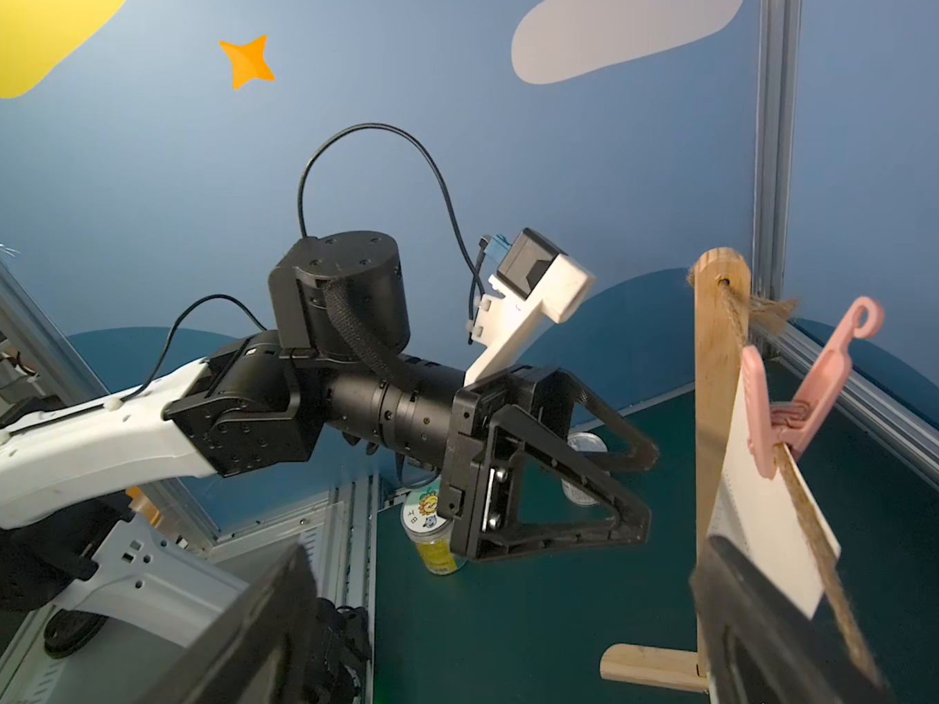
Quick one: fingertip distance to the pink clothespin? Measure in centimeters. A rough figure will do. Digits only. 15
